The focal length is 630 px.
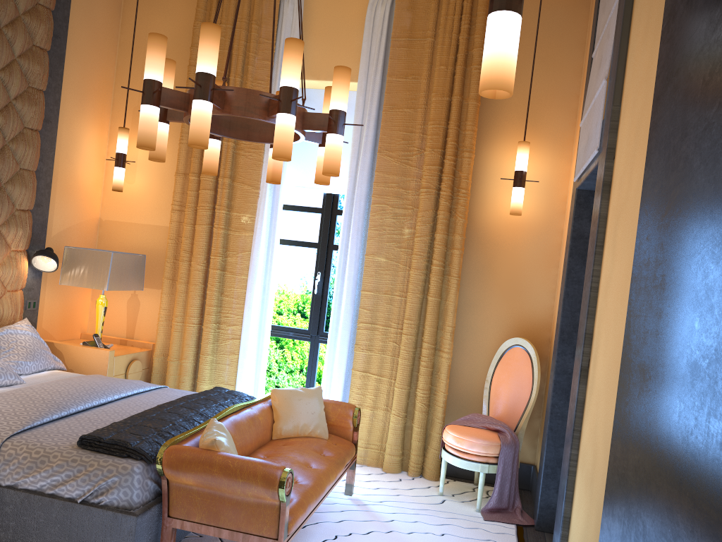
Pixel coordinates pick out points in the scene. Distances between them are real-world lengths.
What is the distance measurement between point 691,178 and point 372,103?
4.22 metres

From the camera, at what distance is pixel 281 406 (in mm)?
3972

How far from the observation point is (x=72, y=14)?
16.0 ft

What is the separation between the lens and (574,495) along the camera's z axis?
284 cm

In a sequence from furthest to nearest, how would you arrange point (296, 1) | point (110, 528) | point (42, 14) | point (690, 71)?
point (296, 1), point (42, 14), point (110, 528), point (690, 71)

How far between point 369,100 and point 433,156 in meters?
0.70

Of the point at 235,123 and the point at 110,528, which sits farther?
the point at 235,123

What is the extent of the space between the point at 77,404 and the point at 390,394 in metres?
2.26

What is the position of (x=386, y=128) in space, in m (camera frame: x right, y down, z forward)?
(0.20, -1.20, 4.82)

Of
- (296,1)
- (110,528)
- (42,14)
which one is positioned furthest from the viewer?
(296,1)

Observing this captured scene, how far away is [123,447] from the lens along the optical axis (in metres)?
2.85

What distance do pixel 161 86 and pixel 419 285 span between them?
2.42 metres

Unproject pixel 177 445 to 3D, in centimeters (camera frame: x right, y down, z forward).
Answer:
(-84, 74, 285)

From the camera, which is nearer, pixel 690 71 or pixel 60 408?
pixel 690 71

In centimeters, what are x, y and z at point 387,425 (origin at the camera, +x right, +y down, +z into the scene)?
(20, 109, 482)

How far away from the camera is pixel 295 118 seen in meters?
2.79

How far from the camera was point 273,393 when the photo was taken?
13.2ft

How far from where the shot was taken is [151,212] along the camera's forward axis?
17.7 feet

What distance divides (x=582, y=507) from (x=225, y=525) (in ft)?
5.06

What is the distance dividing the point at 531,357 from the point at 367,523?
1669 mm

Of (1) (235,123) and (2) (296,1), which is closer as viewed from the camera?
(1) (235,123)

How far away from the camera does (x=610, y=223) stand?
2748 millimetres

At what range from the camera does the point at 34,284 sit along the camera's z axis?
4.75 metres
